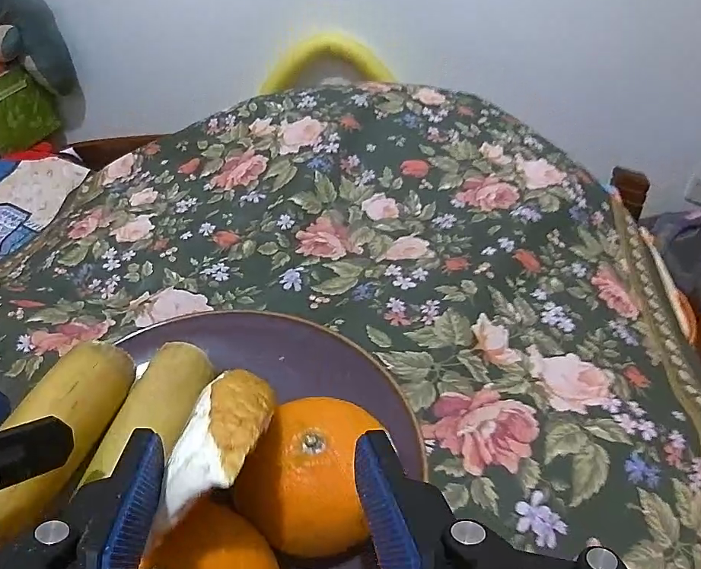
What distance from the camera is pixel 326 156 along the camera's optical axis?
44.9 cm

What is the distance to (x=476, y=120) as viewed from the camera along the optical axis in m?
0.52

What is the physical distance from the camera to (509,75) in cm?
121.2

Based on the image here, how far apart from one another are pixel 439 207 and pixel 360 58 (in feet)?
3.24

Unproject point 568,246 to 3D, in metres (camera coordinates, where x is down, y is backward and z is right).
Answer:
(-0.037, -0.384, 0.194)

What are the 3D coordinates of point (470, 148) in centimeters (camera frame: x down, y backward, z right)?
(-14.6, -48.6, 13.4)

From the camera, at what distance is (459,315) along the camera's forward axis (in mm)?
286

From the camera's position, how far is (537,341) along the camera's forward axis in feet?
0.94

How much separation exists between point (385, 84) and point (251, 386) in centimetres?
51.3

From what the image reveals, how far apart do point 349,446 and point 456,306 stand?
0.508 feet

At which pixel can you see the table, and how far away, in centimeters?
(498, 297), 30.9 centimeters

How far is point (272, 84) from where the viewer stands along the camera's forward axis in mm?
1307

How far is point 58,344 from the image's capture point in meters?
0.25

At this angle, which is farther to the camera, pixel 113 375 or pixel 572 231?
pixel 572 231

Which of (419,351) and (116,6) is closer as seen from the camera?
(419,351)

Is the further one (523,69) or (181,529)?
(523,69)

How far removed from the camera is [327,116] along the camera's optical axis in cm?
49.3

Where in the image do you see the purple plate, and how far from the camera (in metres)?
(331,342), 0.239 metres

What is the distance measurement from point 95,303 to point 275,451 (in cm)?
23.8
